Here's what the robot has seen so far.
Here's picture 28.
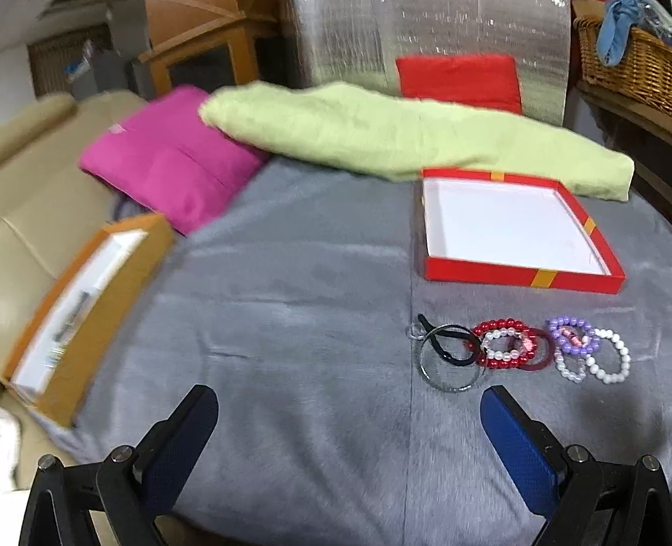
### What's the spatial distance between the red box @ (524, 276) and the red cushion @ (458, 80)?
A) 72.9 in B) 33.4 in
B)

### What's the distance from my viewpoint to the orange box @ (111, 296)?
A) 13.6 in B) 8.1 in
A)

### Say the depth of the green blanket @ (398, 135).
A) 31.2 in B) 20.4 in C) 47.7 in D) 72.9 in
B)

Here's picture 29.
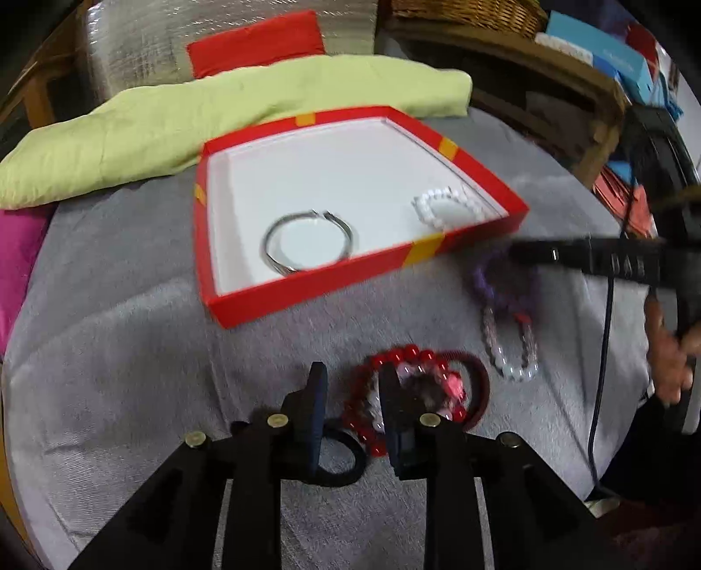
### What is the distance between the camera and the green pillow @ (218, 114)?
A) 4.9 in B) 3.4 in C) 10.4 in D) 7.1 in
C)

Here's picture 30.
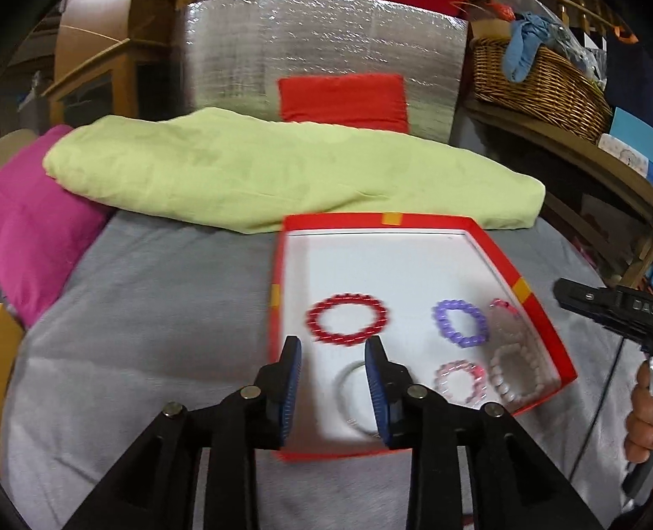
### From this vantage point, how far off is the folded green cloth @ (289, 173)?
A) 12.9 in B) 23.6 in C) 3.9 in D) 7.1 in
A)

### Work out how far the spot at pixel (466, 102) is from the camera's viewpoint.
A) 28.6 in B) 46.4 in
A)

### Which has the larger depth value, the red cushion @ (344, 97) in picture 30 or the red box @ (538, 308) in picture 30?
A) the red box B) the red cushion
B)

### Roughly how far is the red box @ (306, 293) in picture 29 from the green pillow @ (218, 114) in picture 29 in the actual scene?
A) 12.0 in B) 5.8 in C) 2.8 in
A)

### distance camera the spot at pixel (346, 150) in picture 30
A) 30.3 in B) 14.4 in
B)

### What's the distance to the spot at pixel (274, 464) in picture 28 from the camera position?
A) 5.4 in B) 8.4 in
B)

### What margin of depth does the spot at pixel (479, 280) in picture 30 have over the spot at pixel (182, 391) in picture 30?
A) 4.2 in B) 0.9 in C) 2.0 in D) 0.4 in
A)

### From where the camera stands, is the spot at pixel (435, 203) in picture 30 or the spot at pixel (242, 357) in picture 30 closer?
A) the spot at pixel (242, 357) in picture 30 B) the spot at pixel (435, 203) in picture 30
A)

